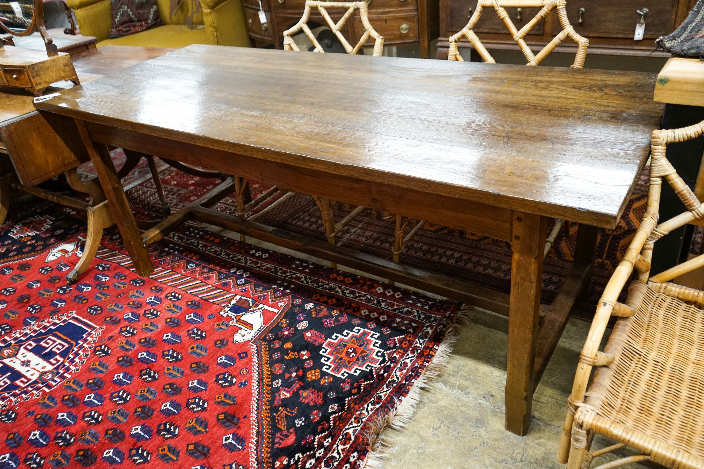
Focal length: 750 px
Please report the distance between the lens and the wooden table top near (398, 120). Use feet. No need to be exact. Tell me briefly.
Its depth is about 7ft.

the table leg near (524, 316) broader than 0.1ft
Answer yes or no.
yes

